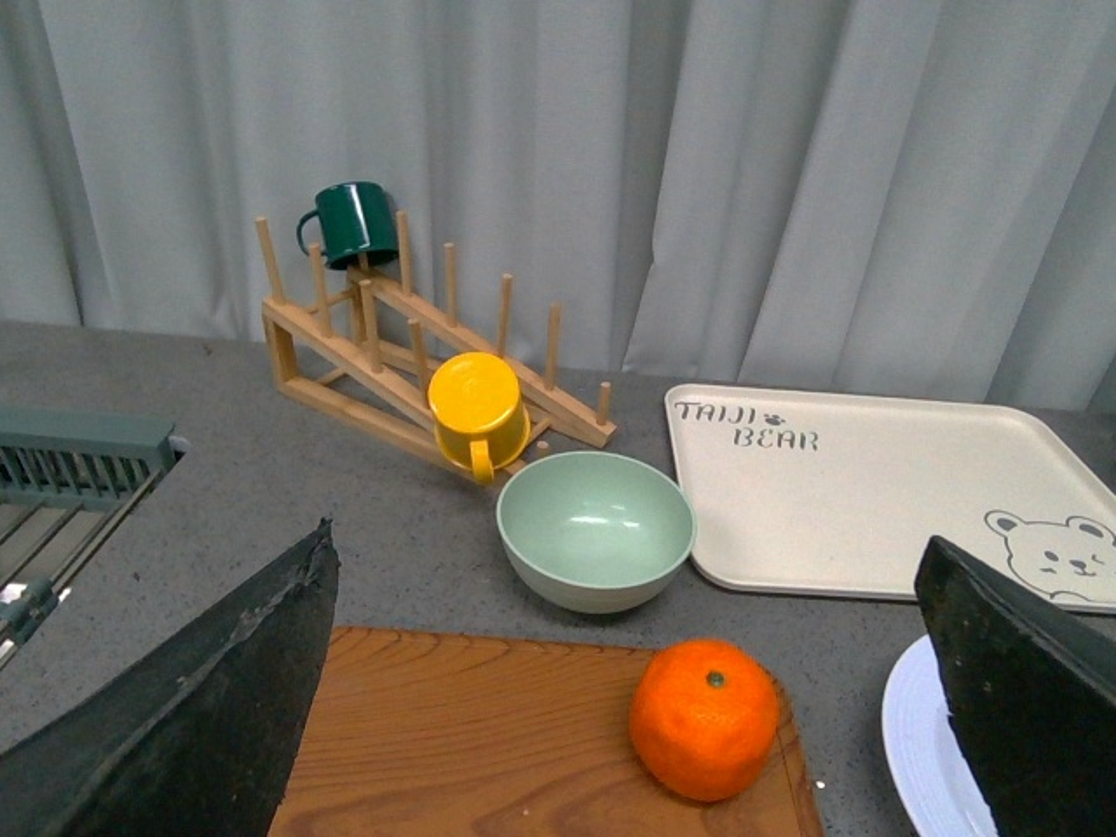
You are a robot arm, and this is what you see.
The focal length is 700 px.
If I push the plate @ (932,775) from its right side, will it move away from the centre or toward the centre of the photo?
toward the centre

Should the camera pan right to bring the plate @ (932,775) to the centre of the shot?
yes

